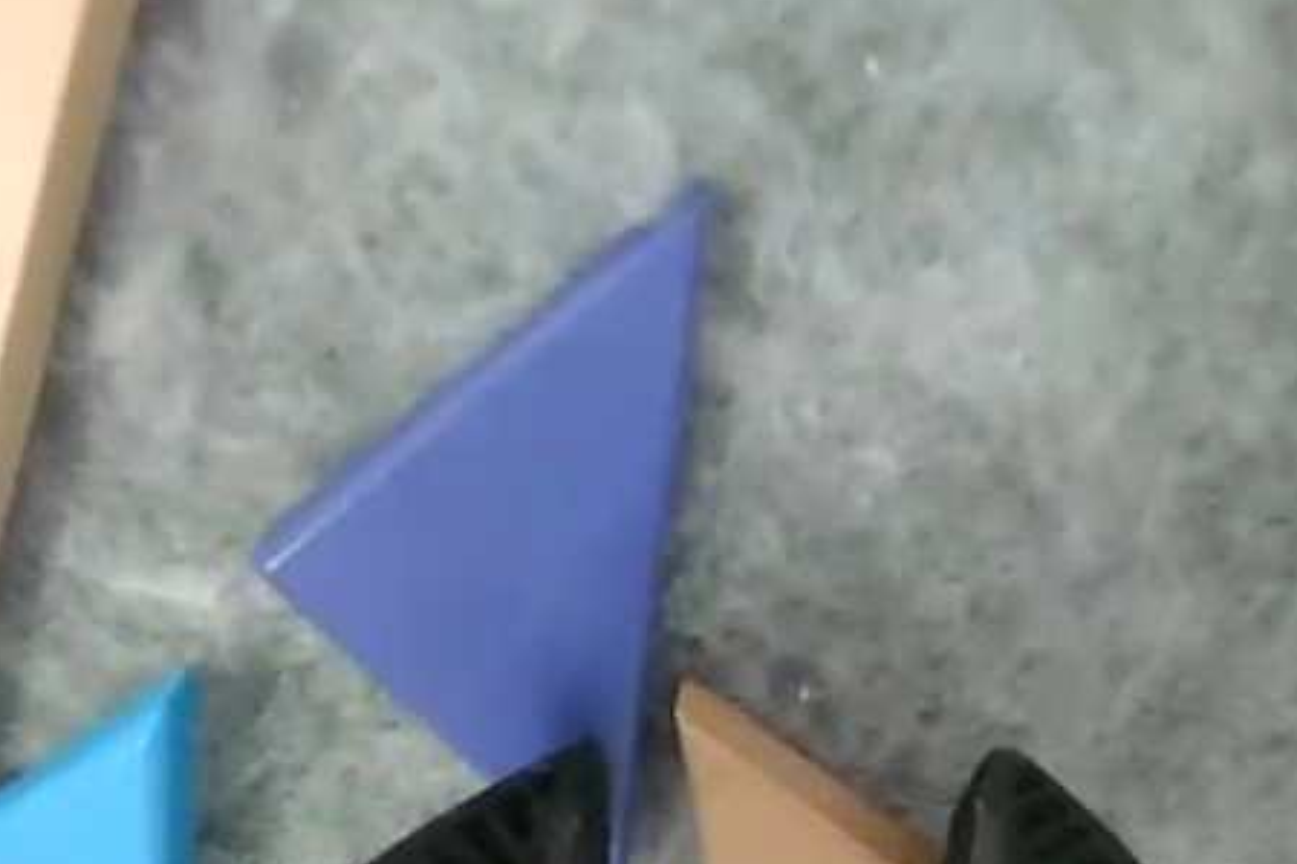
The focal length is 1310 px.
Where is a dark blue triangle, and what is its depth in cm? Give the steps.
Location: (480, 556)
Edges: (320, 489), (666, 538)
Size in pixels = sqrt((666 - 320)**2 + (538 - 489)**2) = 349 px
True size ~ 2.9 cm
Distance from the camera = focal length * true size / size in pixels = 1310 * 2.9 / 349 = 10.9 cm
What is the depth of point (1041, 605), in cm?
11.2
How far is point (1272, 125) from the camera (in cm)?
9.7
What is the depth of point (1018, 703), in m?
0.116
